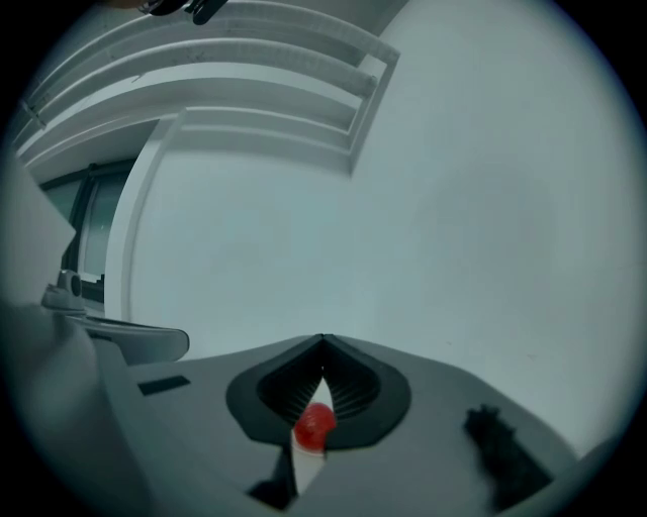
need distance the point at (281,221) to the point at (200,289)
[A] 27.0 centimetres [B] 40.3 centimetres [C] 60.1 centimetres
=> B
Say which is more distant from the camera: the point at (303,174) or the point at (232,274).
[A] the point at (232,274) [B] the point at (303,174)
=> B
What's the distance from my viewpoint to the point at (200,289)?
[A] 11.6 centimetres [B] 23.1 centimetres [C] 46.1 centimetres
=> C
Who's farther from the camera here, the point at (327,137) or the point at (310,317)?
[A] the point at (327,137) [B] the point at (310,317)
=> A
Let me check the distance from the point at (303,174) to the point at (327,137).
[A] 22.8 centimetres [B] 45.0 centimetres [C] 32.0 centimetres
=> C
